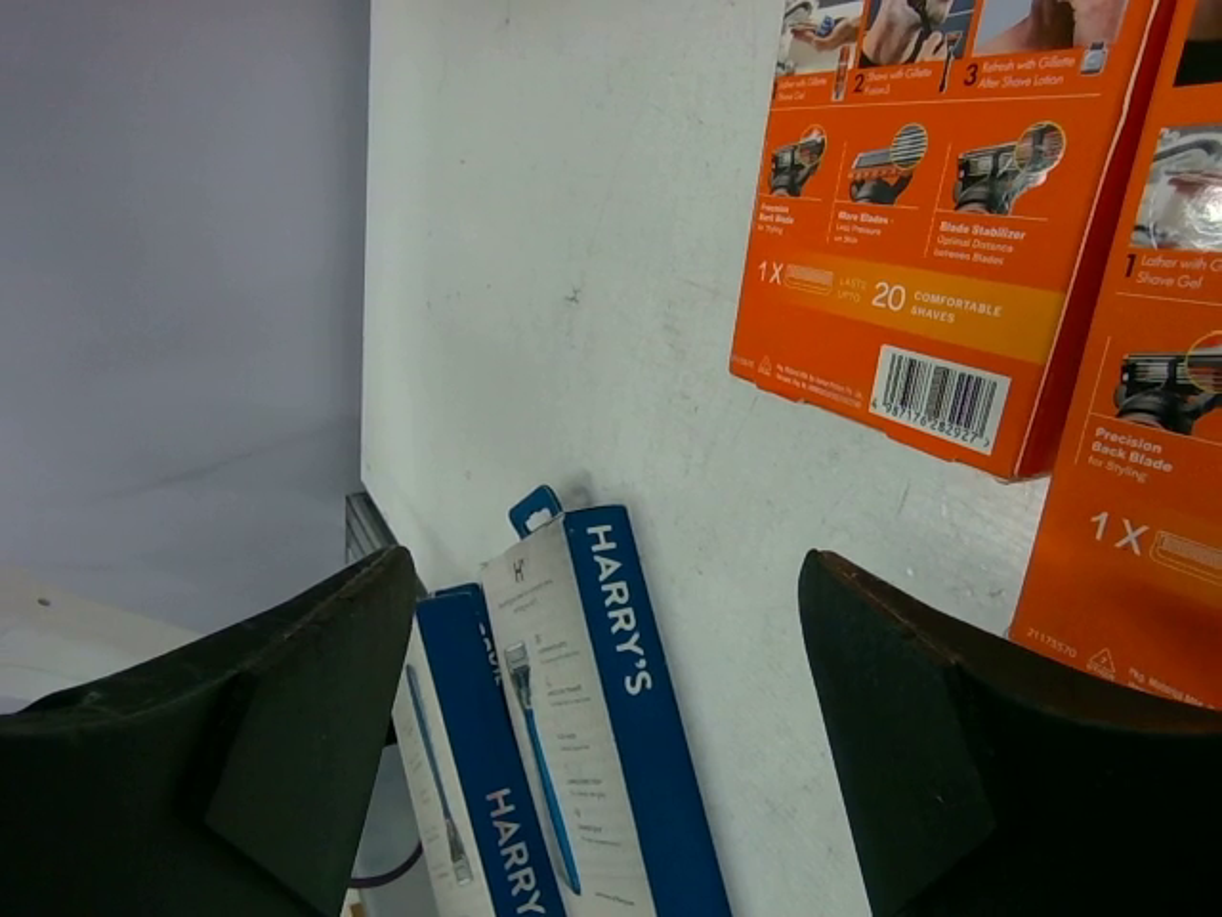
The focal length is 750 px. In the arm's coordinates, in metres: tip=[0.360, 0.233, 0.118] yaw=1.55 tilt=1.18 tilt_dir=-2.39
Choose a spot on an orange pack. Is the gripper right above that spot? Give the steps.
Orange pack: pixel (948, 144)
Spot straight below the gripper: (944, 496)
Gap right in the image ≈ 0.013 m
Gap up in the image ≈ 0.086 m
Image right, in the arm's axes = (cos(yaw), sin(yaw)) = (cos(1.55), sin(1.55)) = (0.021, 1.000)
Image up, in the arm's axes = (-sin(yaw), cos(yaw)) = (-1.000, 0.021)
Move = gap right × image right + gap up × image up = 0.013 × (0.021, 1.000) + 0.086 × (-1.000, 0.021) = (-0.086, 0.015) m
Target = tip + move = (0.360, 0.233) + (-0.086, 0.015) = (0.274, 0.248) m
Length of the move = √((-0.086)² + 0.015²) = 0.087 m
Lined up (within 0.02 m)? 0.087 ≥ 0.02, so no
